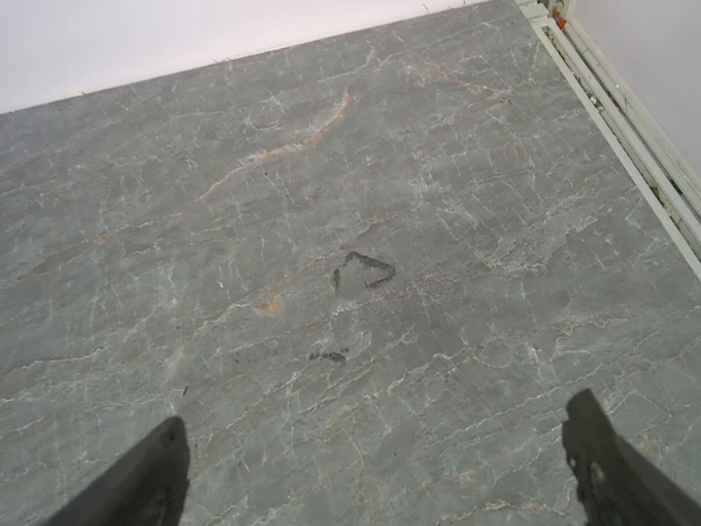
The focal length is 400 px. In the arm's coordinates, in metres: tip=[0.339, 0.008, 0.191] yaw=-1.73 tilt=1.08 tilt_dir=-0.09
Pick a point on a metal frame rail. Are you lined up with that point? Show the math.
Metal frame rail: pixel (671, 188)
Where the gripper would land if it went straight down: (417, 482)
Error right in the image ≈ 0.240 m
Error up in the image ≈ 0.208 m
Image right, in the arm's axes = (cos(yaw), sin(yaw)) = (cos(-1.73), sin(-1.73)) = (-0.159, -0.987)
Image up, in the arm's axes = (-sin(yaw), cos(yaw)) = (0.987, -0.159)
Move = error right × image right + error up × image up = 0.240 × (-0.159, -0.987) + 0.208 × (0.987, -0.159) = (0.167, -0.270) m
Target = tip + move = (0.339, 0.008) + (0.167, -0.270) = (0.506, -0.262) m
Length of the move = √(0.167² + (-0.270)²) = 0.317 m
Lined up (within 0.02 m)? 0.317 ≥ 0.02, so no
